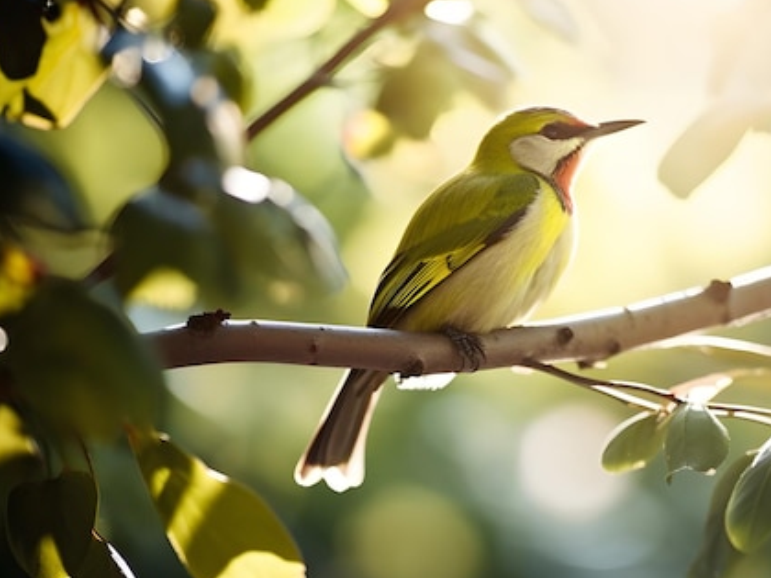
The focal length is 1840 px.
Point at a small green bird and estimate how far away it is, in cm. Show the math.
Position in the image: (467, 263)
Opposite edges: (301, 483), (573, 116)
Size in the image = sqrt((573 - 301)^2 + (483 - 116)^2) = 457 px
Real size ≈ 14.3 cm
Depth = focal length * real size / size in the image = 1840 * 14.3 / 457 = 57.6 cm
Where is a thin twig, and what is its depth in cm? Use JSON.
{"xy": [661, 393], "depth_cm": 45.9}
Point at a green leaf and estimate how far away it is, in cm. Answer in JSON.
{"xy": [223, 534], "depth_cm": 42.1}
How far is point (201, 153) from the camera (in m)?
0.403
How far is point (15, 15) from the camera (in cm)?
43.1
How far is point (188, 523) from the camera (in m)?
0.423
